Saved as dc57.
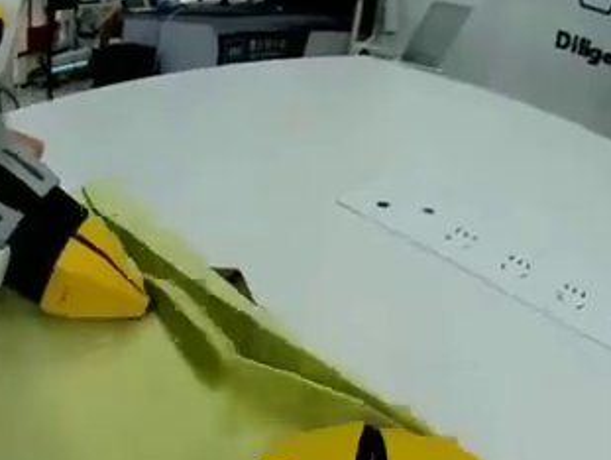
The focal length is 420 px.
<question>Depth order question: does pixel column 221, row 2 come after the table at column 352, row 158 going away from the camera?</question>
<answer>yes</answer>
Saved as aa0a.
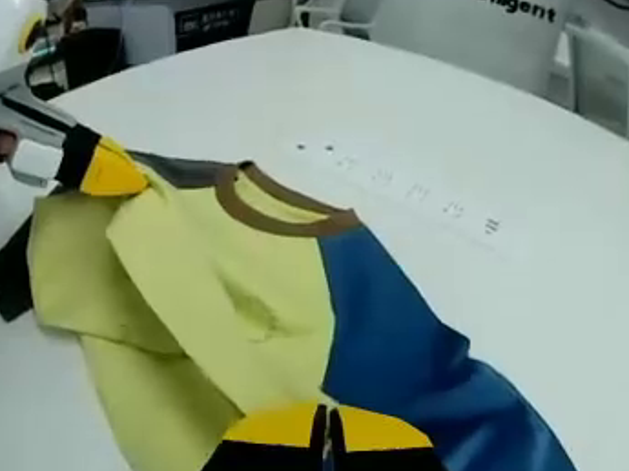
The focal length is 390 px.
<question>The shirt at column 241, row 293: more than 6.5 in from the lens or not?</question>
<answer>yes</answer>
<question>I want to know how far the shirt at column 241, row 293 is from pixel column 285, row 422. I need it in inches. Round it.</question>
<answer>7 in</answer>
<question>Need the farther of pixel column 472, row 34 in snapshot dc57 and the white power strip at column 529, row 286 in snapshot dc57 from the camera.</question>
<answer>pixel column 472, row 34 in snapshot dc57</answer>
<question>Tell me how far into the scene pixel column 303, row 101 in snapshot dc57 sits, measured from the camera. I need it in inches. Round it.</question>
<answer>20 in</answer>
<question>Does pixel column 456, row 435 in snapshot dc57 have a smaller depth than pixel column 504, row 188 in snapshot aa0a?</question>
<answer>yes</answer>
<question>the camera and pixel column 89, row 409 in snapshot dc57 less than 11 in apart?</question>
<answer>yes</answer>
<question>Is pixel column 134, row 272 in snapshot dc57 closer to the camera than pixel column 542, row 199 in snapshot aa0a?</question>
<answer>yes</answer>
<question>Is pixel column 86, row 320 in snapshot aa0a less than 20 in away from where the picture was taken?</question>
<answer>yes</answer>
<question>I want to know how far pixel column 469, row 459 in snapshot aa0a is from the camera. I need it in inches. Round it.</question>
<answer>7 in</answer>
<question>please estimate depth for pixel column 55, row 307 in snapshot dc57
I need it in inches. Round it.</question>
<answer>6 in</answer>
